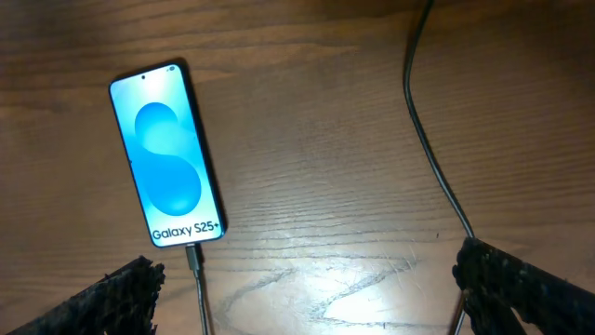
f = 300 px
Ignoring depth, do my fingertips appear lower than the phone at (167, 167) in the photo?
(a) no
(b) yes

b

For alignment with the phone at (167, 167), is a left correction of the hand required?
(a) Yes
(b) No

a

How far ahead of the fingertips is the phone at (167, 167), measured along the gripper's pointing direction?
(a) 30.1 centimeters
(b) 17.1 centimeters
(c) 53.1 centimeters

b

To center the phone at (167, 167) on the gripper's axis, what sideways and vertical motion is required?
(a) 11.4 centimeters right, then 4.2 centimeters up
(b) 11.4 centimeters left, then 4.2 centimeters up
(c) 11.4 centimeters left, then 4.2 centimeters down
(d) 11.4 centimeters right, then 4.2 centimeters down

c

